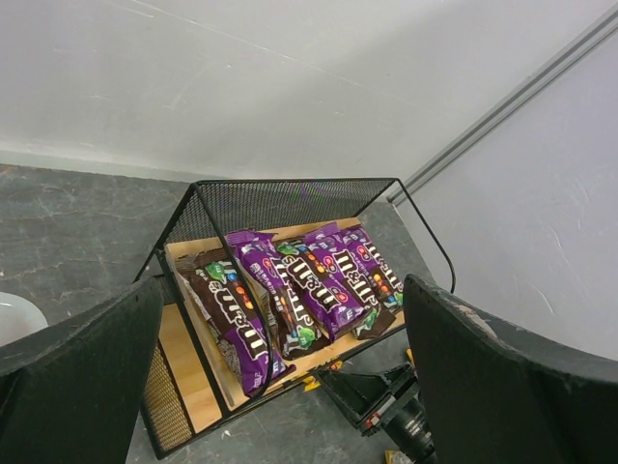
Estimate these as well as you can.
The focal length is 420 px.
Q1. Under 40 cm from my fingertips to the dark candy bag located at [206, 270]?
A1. Yes

